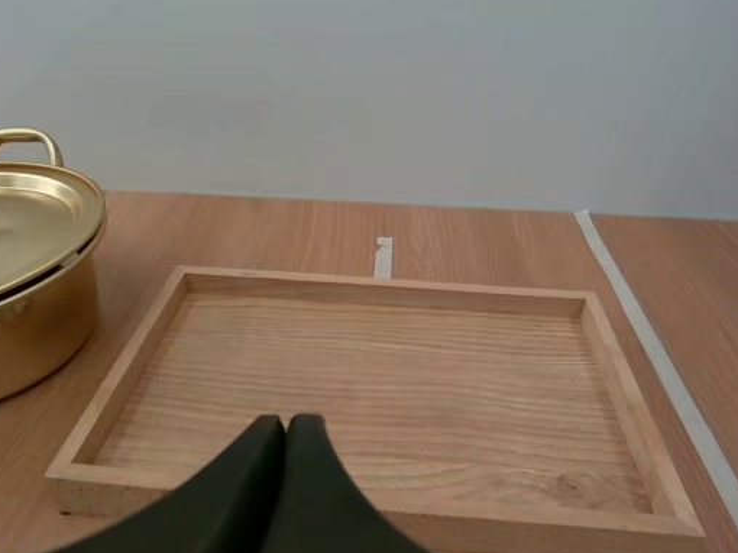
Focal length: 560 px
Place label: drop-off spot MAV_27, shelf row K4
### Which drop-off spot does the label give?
Drop-off spot MAV_27

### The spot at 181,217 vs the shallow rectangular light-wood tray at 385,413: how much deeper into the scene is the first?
Roughly 0.174 m.

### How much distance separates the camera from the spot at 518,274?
Around 0.396 m.

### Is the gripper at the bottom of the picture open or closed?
The gripper is closed, with its dark fingers together.

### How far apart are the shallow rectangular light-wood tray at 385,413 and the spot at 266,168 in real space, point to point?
Roughly 0.266 m in a straight line.

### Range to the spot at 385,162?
It's roughly 0.460 m from the lens.

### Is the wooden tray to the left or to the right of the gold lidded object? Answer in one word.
Right

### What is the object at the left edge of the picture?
It is a gold-coloured metal pot with a lid and a handle.

